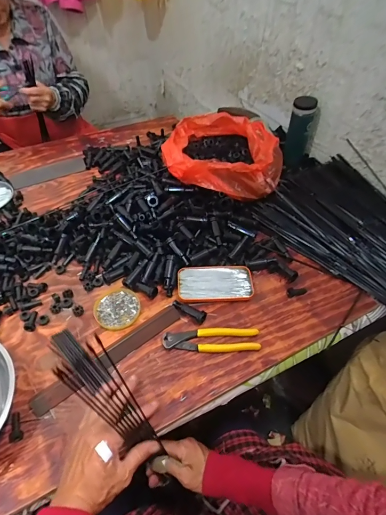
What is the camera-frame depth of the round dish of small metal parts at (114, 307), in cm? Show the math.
Edge pixels: (93, 309), (141, 309)
True size across the view ≈ 8.9 cm
Apparent size = 141 − 93 = 48 px
Focal length ≈ 320 px
Depth = focal length × true size ÷ apparent size = 320 × 8.9 ÷ 48 = 59.3 cm
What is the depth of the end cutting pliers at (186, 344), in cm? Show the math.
Edge pixels: (162, 343), (260, 344)
True size across the view ≈ 16.9 cm
Apparent size = √((260 − 162)² + (344 − 343)²) = 98 px
Depth = focal length × true size ÷ apparent size = 320 × 16.9 ÷ 98 = 55.2 cm
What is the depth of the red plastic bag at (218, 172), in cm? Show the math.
Edge pixels: (161, 154), (282, 154)
True size across the view ≈ 29.8 cm
Apparent size = 282 − 161 = 121 px
Depth = focal length × true size ÷ apparent size = 320 × 29.8 ÷ 121 = 78.8 cm
